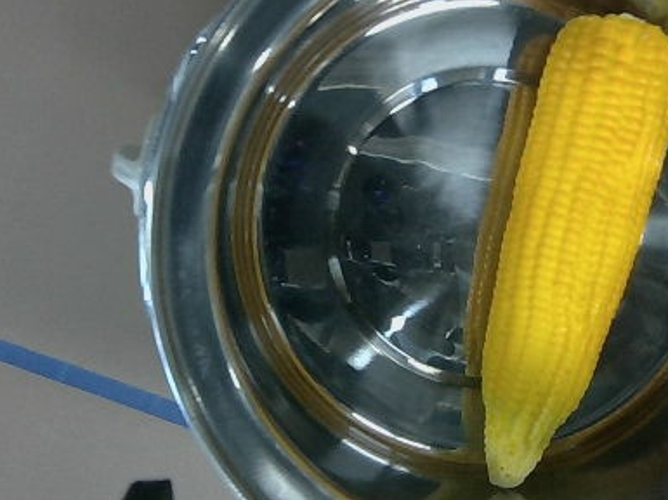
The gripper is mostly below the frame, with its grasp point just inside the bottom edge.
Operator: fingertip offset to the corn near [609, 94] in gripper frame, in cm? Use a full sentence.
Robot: My fingers reach the corn near [609, 94] once I move 7.9 cm to the right, 8.3 cm up and 13.3 cm forward.
